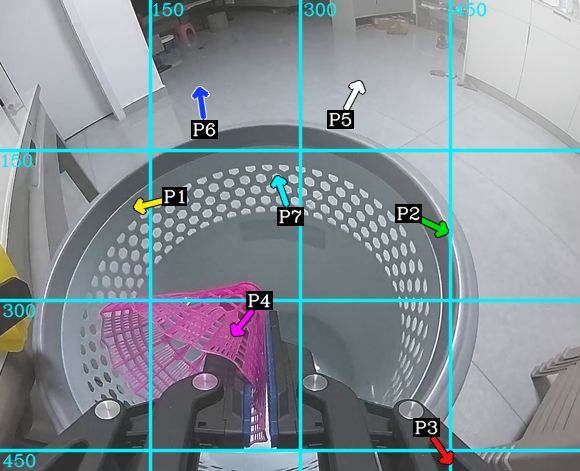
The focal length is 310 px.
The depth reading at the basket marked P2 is 5.8 inches.
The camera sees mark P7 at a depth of 10.3 inches.
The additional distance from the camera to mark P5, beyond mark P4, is 67.2 inches.
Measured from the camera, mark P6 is 80.7 inches away.
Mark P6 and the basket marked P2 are 91.3 inches apart.
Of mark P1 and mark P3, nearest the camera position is mark P3.
